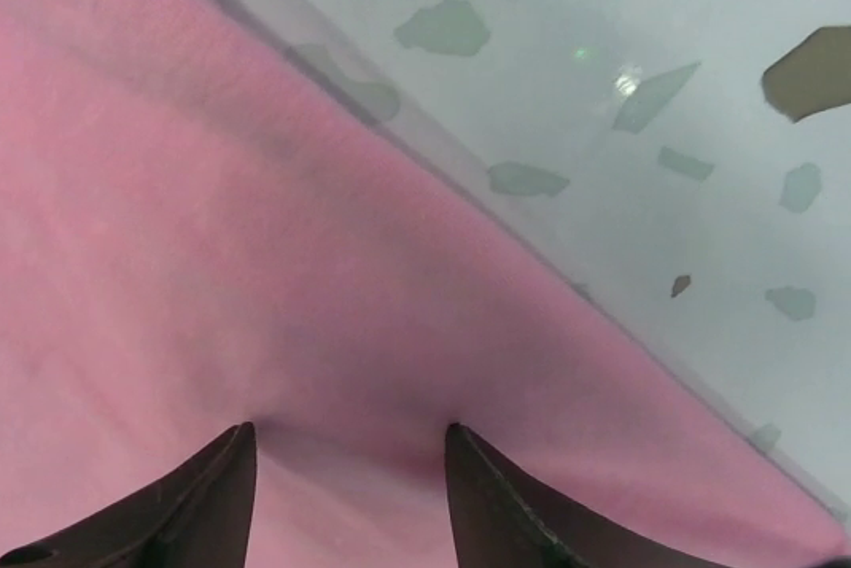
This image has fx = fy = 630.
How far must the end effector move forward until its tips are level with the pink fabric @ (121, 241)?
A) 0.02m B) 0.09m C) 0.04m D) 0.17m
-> A) 0.02m
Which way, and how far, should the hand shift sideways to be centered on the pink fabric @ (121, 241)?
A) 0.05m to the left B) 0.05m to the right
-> A) 0.05m to the left
